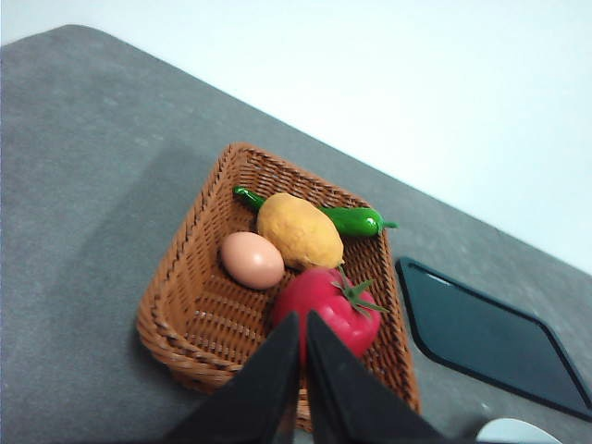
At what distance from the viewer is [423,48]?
684 mm

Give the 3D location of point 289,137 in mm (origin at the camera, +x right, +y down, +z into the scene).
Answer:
(-22, -145, 714)

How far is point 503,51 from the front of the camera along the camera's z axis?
686mm

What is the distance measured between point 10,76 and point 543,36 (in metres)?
0.747

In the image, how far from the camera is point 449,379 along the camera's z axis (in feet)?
1.409

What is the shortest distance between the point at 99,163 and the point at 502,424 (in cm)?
45.9

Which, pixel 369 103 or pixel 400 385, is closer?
pixel 400 385

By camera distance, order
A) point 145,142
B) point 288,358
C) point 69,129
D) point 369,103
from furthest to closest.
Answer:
1. point 369,103
2. point 145,142
3. point 69,129
4. point 288,358

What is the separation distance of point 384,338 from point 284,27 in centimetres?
52.3

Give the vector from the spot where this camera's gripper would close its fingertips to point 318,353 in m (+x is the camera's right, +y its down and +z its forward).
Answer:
(0.003, 0.000, -0.027)

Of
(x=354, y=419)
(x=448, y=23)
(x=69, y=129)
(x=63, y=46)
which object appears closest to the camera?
(x=354, y=419)

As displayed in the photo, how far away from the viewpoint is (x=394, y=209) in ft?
2.290

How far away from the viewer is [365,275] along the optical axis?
1.383 feet

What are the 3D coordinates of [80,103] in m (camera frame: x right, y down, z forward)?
(-0.254, -0.136, 0.481)

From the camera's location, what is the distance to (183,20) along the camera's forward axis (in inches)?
25.87

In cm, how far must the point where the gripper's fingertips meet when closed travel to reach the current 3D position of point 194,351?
13.4

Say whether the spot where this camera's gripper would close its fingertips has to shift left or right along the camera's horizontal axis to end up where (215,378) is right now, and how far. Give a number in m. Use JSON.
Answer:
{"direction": "left", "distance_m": 0.049}

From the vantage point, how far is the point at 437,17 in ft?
2.158

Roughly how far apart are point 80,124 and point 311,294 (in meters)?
0.325

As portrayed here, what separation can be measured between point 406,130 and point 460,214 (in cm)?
21.1

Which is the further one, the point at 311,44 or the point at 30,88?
the point at 311,44

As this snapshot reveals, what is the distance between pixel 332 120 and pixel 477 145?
275 mm

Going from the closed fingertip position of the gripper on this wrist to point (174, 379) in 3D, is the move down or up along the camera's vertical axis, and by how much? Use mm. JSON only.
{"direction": "down", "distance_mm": 76}

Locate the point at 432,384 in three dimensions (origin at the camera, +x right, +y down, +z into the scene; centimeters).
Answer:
(12.6, 15.8, 41.2)

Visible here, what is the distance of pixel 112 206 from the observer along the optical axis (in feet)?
1.245

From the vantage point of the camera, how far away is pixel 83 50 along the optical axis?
0.585m

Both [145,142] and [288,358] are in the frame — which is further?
[145,142]
